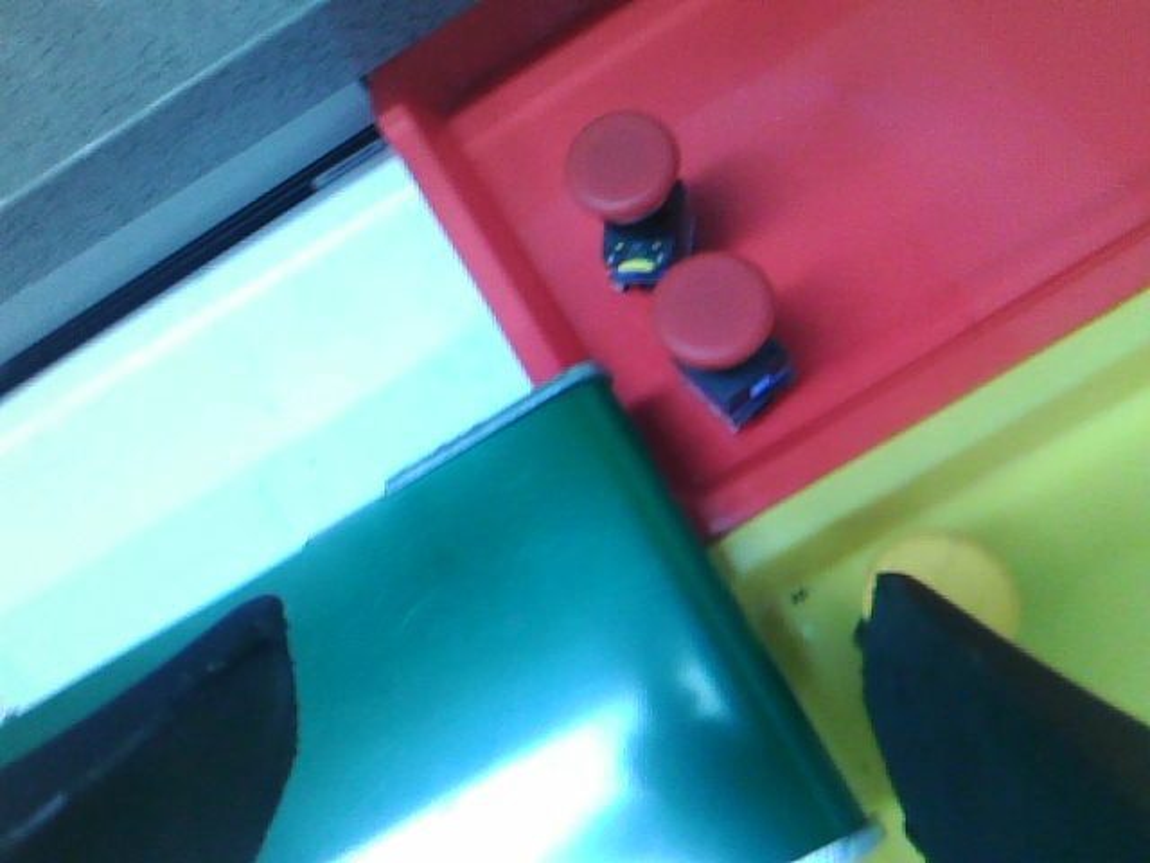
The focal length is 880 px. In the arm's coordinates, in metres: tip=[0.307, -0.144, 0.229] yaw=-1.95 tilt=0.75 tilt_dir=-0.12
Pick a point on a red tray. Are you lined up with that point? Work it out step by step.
Red tray: pixel (928, 166)
Spot straight below the gripper: (712, 701)
Offset right in the image ≈ 0.088 m
Offset up in the image ≈ 0.192 m
Image right, in the arm's axes = (cos(yaw), sin(yaw)) = (cos(-1.95), sin(-1.95)) = (-0.370, -0.929)
Image up, in the arm's axes = (-sin(yaw), cos(yaw)) = (0.929, -0.370)
Move = offset right × image right + offset up × image up = 0.088 × (-0.370, -0.929) + 0.192 × (0.929, -0.370) = (0.146, -0.153) m
New position = tip + move = (0.307, -0.144) + (0.146, -0.153) = (0.453, -0.297) m
Length of the move = √(0.146² + (-0.153)²) = 0.211 m
Lined up (within 0.02 m)? 0.211 ≥ 0.02, so no
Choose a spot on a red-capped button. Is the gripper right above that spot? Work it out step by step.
Red-capped button: pixel (624, 153)
Spot straight below the gripper: (712, 701)
Offset right in the image ≈ -0.015 m
Offset up in the image ≈ 0.166 m
Image right, in the arm's axes = (cos(yaw), sin(yaw)) = (cos(-1.95), sin(-1.95)) = (-0.370, -0.929)
Image up, in the arm's axes = (-sin(yaw), cos(yaw)) = (0.929, -0.370)
Move = offset right × image right + offset up × image up = -0.015 × (-0.370, -0.929) + 0.166 × (0.929, -0.370) = (0.160, -0.047) m
New position = tip + move = (0.307, -0.144) + (0.160, -0.047) = (0.467, -0.191) m
Length of the move = √(0.160² + (-0.047)²) = 0.167 m
Lined up (within 0.02 m)? 0.167 ≥ 0.02, so no
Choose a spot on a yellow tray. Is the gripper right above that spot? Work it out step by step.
Yellow tray: pixel (1032, 466)
Spot straight below the gripper: (712, 701)
Offset right in the image ≈ 0.105 m
Offset up in the image ≈ 0.075 m
Image right, in the arm's axes = (cos(yaw), sin(yaw)) = (cos(-1.95), sin(-1.95)) = (-0.370, -0.929)
Image up, in the arm's axes = (-sin(yaw), cos(yaw)) = (0.929, -0.370)
Move = offset right × image right + offset up × image up = 0.105 × (-0.370, -0.929) + 0.075 × (0.929, -0.370) = (0.031, -0.125) m
New position = tip + move = (0.307, -0.144) + (0.031, -0.125) = (0.338, -0.269) m
Length of the move = √(0.031² + (-0.125)²) = 0.129 m
Lined up (within 0.02 m)? 0.129 ≥ 0.02, so no
